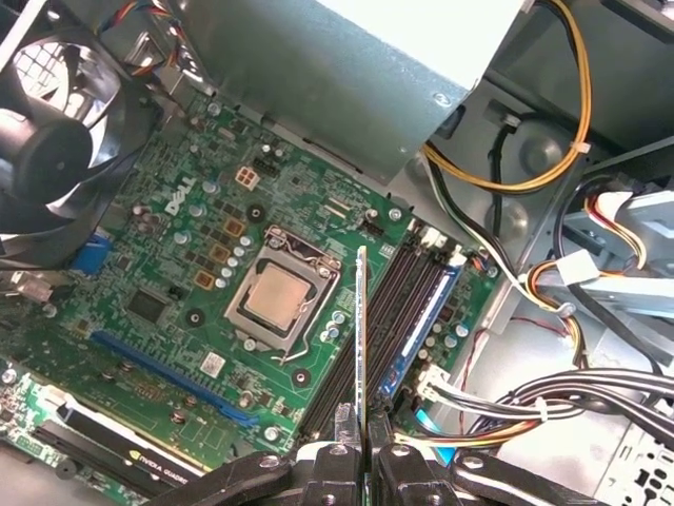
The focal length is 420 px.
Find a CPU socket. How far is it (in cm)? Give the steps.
Position in the image: (289, 284)
Opposite edges: (257, 348), (309, 245)
Size in the image = sqrt((309 - 257)^2 + (348 - 245)^2) = 115 px
True size ≈ 7.2 cm
Distance = focal length * true size / size in the image = 420 * 7.2 / 115 = 26.3 cm
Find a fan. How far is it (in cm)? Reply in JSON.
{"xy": [57, 174], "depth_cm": 16.3}
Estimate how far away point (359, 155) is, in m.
0.245
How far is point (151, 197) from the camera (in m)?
0.259
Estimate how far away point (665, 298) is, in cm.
16.5
